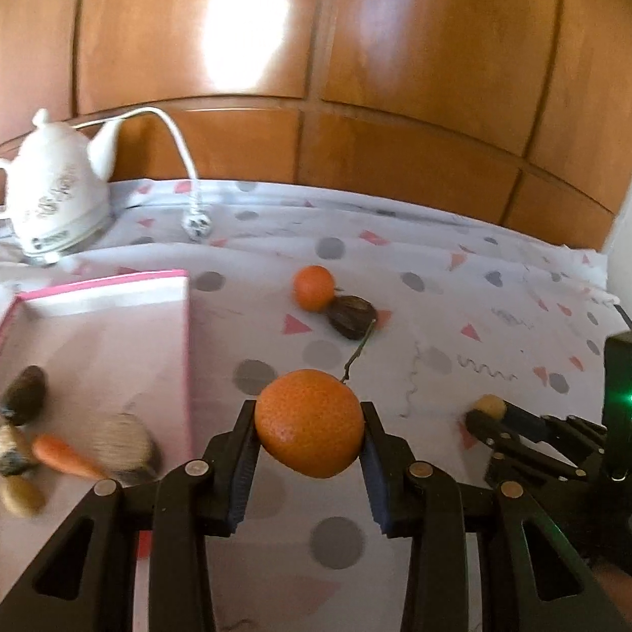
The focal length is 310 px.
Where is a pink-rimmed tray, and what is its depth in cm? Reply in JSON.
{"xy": [108, 339], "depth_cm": 21.3}
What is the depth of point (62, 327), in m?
0.213
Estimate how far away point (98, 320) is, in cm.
22.5
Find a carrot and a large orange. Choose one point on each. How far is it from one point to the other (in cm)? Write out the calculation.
Carrot: pixel (62, 455), depth ≈ 12.6 cm
Large orange: pixel (310, 422), depth ≈ 9.4 cm
Difference in the image plane ≈ 14.9 cm
Depth difference = 12.6 − 9.4 = 3.2 cm
Distance = √(difference in the image plane² + depth difference²) = √(14.9² + 3.2²) = 15.2 cm
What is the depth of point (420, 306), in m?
0.303
